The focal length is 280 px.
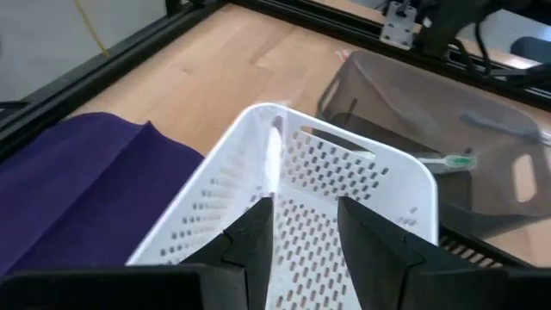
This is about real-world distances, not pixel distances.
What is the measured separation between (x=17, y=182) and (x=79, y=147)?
52mm

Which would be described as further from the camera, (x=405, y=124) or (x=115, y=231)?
(x=405, y=124)

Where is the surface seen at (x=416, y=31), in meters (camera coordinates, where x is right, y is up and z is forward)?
(0.243, 0.222, 0.486)

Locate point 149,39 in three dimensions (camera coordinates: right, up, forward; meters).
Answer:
(-0.173, 0.159, 0.372)

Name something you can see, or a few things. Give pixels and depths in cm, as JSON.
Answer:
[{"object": "whitish toothbrush", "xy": [271, 164], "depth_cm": 20.2}]

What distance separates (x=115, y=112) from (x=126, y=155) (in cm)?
7.7

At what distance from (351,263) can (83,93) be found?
0.331 meters

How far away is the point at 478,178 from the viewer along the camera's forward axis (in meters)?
0.306

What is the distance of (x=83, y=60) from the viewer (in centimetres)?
163.0

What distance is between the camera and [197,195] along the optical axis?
176 millimetres

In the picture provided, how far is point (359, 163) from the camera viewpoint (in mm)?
223

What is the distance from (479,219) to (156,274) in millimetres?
249

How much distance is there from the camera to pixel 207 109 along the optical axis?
1.074 ft

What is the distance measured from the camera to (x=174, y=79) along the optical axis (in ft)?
1.155

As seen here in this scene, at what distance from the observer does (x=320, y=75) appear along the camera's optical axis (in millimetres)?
406

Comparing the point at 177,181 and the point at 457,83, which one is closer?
the point at 177,181

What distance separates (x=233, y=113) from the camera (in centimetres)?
33.1
